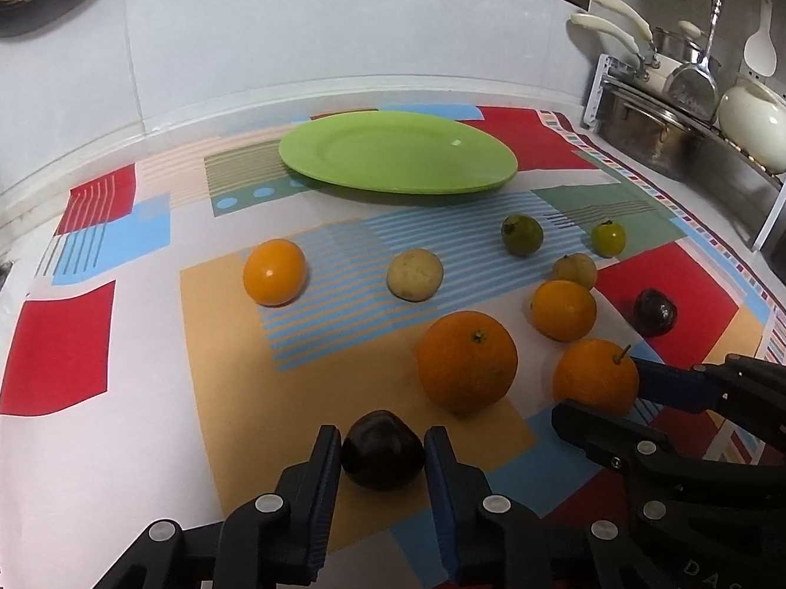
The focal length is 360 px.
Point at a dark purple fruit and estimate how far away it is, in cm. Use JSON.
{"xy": [381, 453], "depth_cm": 10.9}
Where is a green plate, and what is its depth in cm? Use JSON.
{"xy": [384, 150], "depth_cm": 31.3}
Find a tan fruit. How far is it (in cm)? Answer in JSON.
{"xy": [577, 268], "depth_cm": 18.6}
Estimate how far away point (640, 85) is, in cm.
38.2
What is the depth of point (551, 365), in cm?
16.7
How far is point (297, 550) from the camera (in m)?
0.065
